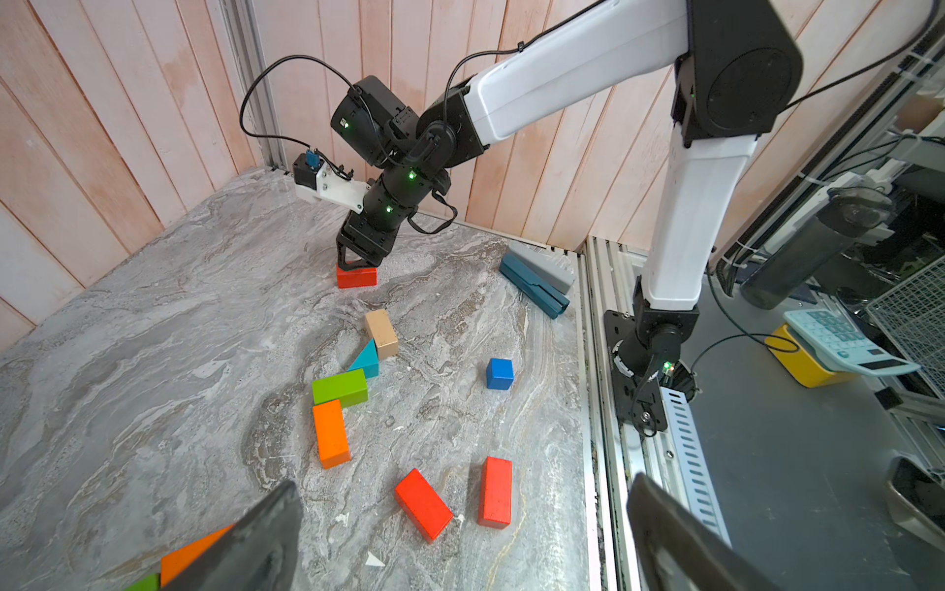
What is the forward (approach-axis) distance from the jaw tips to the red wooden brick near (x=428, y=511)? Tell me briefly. Close to 142 mm.
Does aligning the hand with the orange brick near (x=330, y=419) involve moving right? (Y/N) N
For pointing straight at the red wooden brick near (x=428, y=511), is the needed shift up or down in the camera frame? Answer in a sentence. I'd say down.
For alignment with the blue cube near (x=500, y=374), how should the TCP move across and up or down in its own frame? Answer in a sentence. In the gripper's own frame, pointing the fingers straight at the blue cube near (x=500, y=374) calls for a shift of 49 mm to the right and 193 mm down.
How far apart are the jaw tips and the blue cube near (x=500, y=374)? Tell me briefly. 352 mm, roughly.
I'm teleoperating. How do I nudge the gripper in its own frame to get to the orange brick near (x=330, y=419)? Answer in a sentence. It's 148 mm to the left, 186 mm down and 210 mm forward in the gripper's frame.
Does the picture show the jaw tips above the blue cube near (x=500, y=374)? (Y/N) N.
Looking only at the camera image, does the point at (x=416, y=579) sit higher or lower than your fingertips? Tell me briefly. In the camera image, the point at (x=416, y=579) appears lower than the fingertips.
